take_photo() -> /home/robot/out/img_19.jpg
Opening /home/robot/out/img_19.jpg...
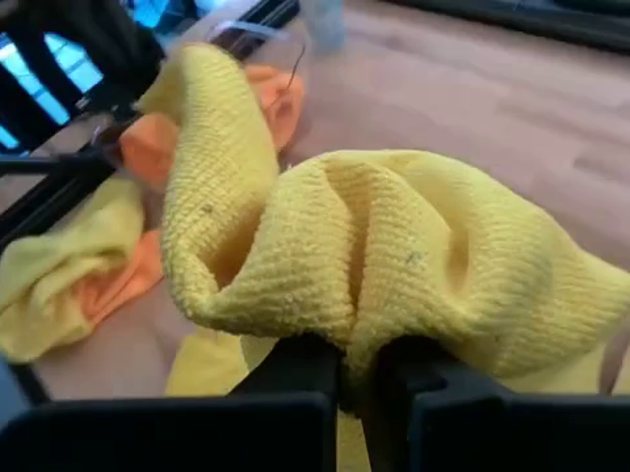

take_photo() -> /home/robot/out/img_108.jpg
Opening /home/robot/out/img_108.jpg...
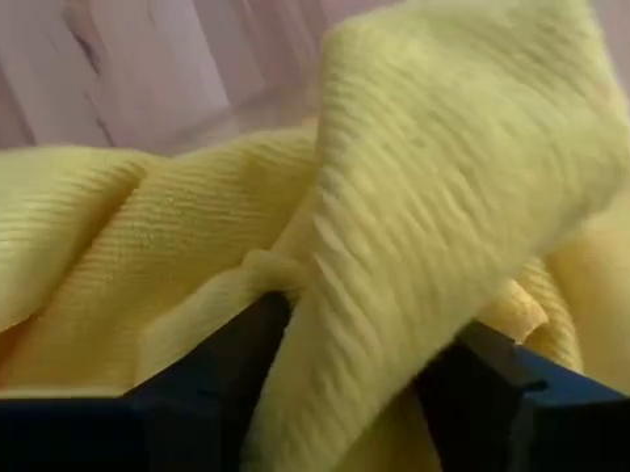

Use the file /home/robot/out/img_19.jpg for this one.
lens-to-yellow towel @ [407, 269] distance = 87 mm
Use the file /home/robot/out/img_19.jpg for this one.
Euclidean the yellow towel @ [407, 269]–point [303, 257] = 21 mm
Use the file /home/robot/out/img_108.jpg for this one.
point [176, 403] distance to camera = 55 mm
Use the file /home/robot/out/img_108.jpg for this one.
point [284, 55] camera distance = 190 mm
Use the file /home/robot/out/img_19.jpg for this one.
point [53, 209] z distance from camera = 602 mm
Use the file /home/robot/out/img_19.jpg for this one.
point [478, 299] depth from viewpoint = 88 mm
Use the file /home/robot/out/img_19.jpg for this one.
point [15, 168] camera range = 526 mm
